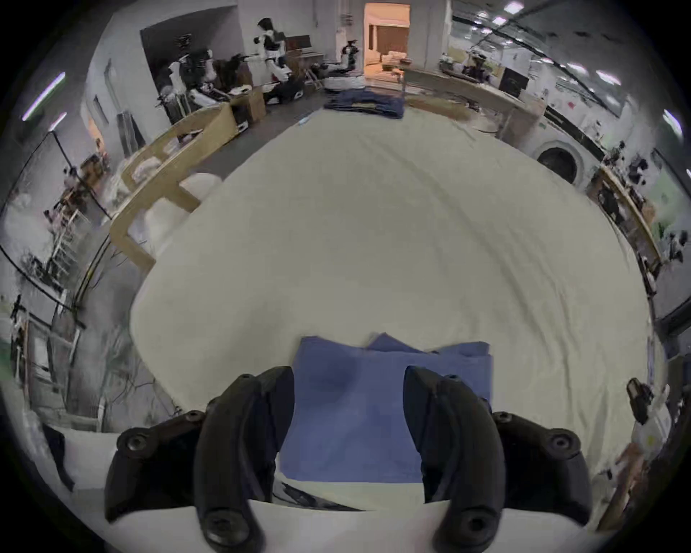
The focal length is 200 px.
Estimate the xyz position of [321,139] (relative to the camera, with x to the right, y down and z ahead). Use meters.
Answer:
(-0.063, -0.362, 0.460)

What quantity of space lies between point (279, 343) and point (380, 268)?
16.8 centimetres

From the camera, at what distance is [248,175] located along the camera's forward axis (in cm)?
39.2

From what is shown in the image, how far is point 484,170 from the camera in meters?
0.421

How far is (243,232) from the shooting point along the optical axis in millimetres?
314

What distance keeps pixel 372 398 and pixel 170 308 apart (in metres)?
0.327

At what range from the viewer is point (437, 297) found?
0.862 ft

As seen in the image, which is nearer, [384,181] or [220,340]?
[220,340]

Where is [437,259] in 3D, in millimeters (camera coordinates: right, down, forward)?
(137, -26, 289)

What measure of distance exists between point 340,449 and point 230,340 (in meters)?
0.187

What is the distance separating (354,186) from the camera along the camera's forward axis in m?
0.363

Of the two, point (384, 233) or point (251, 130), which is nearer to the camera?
point (384, 233)

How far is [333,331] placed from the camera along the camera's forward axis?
0.243 meters

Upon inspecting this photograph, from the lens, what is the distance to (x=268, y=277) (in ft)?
0.908

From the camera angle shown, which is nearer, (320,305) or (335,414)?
(335,414)

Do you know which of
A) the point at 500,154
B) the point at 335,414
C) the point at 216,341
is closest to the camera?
the point at 335,414

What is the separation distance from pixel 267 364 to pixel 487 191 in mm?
543

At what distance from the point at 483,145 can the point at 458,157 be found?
0.243 metres

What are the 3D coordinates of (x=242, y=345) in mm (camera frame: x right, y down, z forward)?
(-132, 87, 232)

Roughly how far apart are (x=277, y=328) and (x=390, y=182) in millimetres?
329

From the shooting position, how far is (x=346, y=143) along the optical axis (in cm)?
44.8

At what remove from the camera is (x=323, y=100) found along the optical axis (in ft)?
7.505

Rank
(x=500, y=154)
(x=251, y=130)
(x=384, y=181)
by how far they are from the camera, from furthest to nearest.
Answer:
(x=251, y=130)
(x=500, y=154)
(x=384, y=181)
